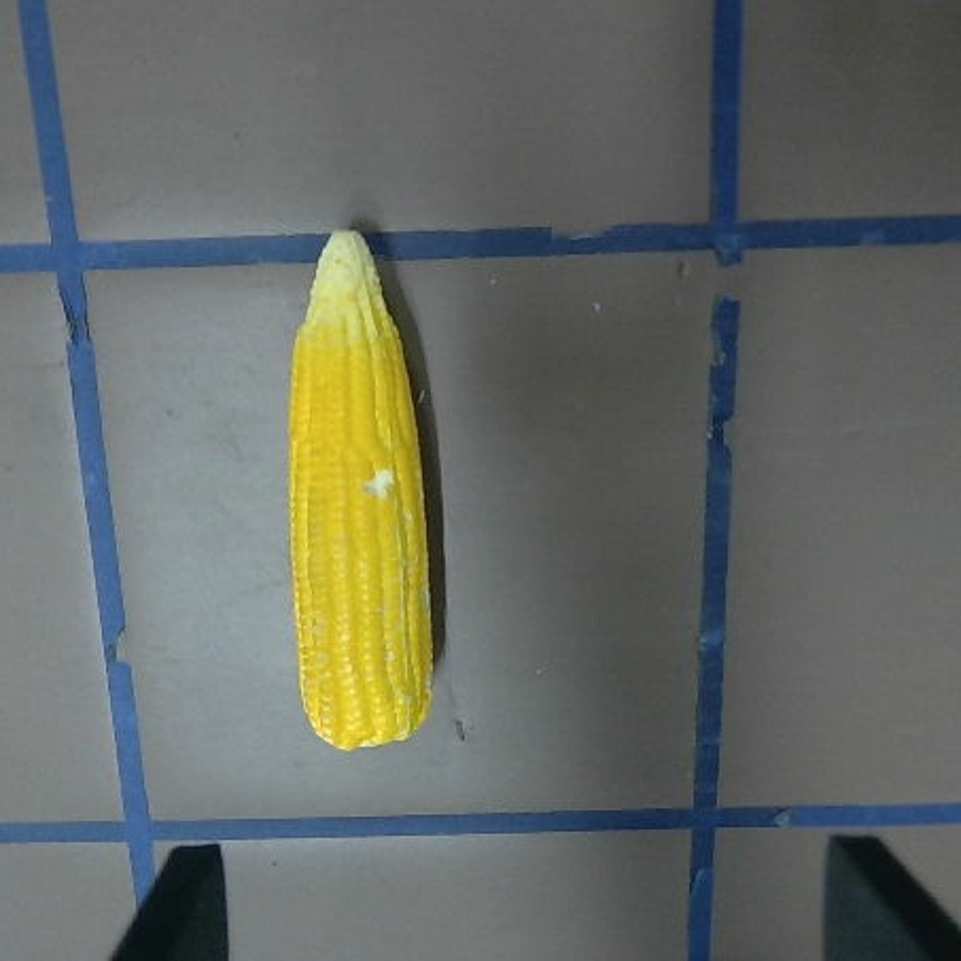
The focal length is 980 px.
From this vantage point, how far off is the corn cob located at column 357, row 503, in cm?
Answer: 33.9 cm
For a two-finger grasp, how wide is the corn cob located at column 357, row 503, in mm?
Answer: 45 mm
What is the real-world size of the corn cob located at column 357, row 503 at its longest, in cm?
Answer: 18.3 cm
